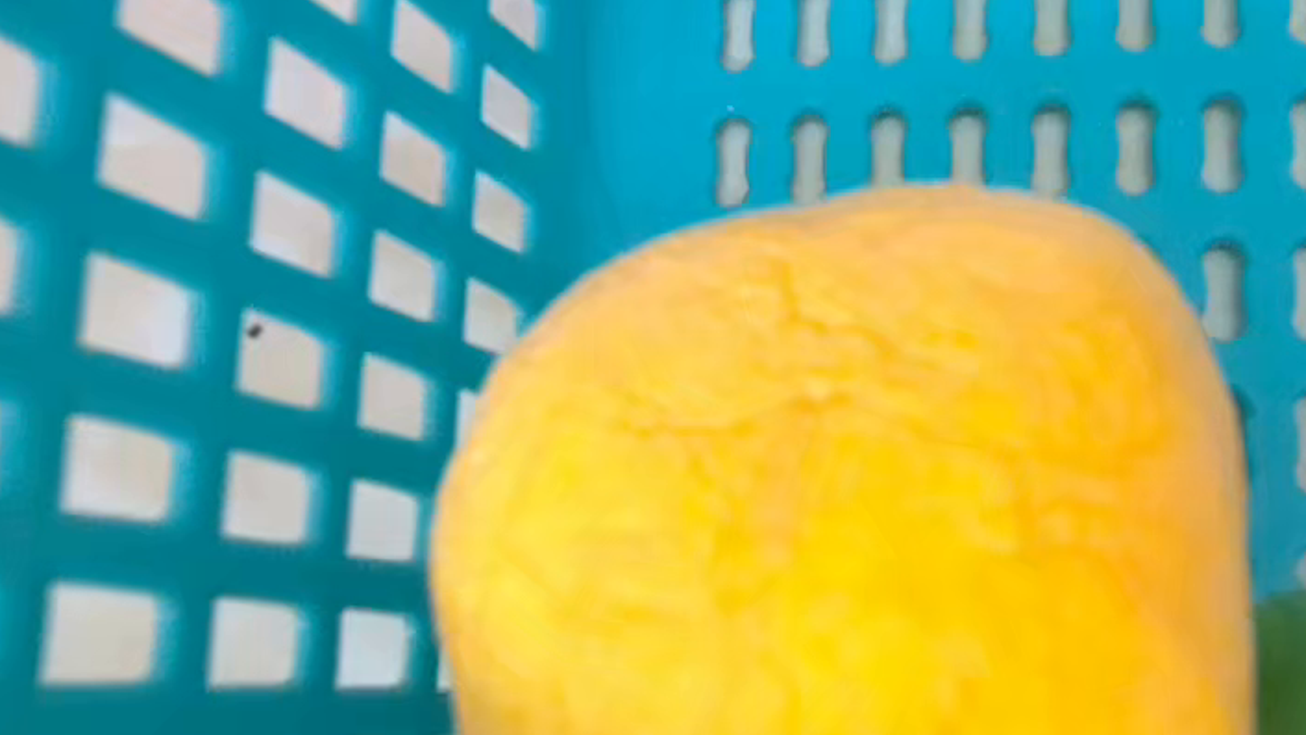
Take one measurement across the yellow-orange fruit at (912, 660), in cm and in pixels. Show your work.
Physical size ~ 5.0 cm
Opposite edges: (450, 684), (1253, 643)
Size in the image = sqrt((1253 - 450)**2 + (684 - 643)**2) = 804 px
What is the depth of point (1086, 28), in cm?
13.8
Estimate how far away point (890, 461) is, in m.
0.072
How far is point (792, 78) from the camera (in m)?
0.144
